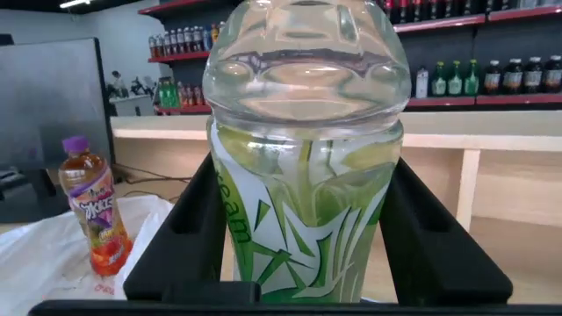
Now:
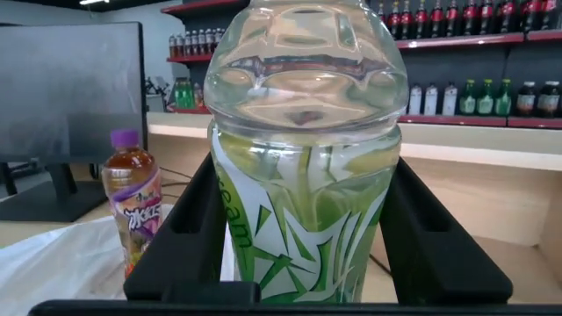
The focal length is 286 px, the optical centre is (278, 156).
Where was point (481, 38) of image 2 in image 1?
[446, 21]
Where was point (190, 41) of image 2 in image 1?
[170, 41]
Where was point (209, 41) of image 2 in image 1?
[188, 40]
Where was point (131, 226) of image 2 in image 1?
[87, 217]
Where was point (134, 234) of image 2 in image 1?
[91, 224]
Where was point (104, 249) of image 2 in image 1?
[72, 239]
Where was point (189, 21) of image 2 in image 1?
[167, 21]
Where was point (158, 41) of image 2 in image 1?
[140, 42]
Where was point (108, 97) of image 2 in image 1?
[74, 107]
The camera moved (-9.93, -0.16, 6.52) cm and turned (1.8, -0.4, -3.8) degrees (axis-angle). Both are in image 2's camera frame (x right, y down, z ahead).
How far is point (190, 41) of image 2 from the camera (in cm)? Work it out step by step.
Match in image 1: (170, 41)
Lens distortion: small
Without the rotation = (170, 41) rotated by (-1.8, 0.4, 3.8) degrees = (181, 45)
Disparity in x = 181 - 190 = -9 px, too small to triangulate
Estimated depth: about 195.9 cm
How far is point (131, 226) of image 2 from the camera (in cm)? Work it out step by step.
Match in image 1: (87, 217)
Lens distortion: small
Without the rotation = (87, 217) rotated by (-1.8, 0.4, 3.8) degrees = (85, 213)
Disparity in x = 85 - 131 = -46 px
Pixels from centre = 85 - 278 = -193 px
Depth = (focal length * move right - pixels from centre * move ahead) / disparity = (286 * (-9.93) - (-193) * 6.52) / (-46) = (-2839.98 - (-1258.36)) / (-46) = -1581.62 / (-46) = 34.4 cm
